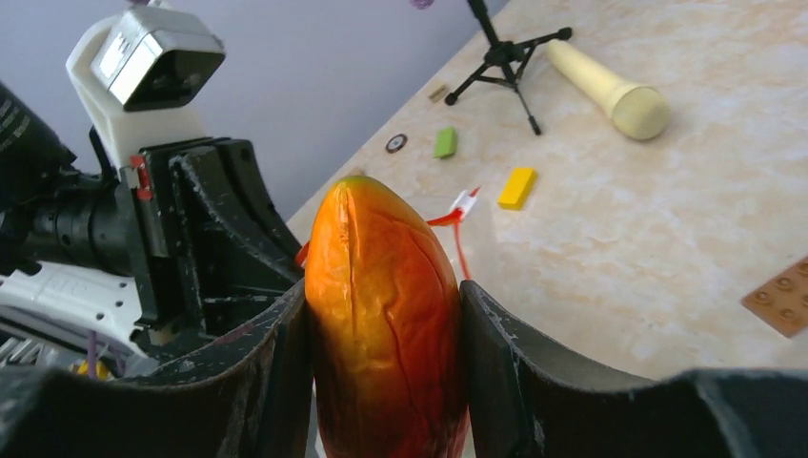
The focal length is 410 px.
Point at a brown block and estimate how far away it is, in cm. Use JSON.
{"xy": [776, 301], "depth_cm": 26.9}
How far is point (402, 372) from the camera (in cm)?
10.4
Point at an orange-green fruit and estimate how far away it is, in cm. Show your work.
Pixel: (382, 298)
Opposite edges: (312, 324), (459, 312)
Apparent size = sqrt((459 - 312)^2 + (324 - 312)^2) = 147 px
True size: about 4.1 cm
Depth = focal length * true size / apparent size = 410 * 4.1 / 147 = 11.4 cm
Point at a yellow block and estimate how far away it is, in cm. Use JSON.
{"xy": [523, 176], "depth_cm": 45.2}
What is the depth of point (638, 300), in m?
0.323
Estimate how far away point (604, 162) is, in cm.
42.0
